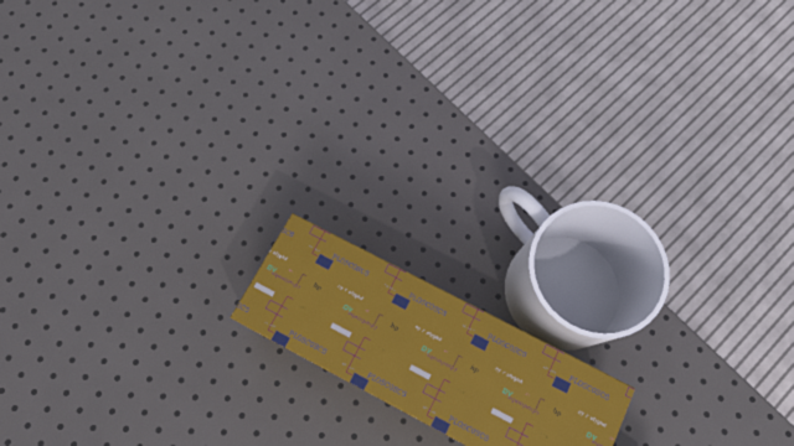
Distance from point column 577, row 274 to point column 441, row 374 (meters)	0.143
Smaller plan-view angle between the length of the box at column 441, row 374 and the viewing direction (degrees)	66
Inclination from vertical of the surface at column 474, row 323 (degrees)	90
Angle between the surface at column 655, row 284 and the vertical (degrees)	0
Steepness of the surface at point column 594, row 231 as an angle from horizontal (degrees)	90
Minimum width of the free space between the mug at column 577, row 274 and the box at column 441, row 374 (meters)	0.010
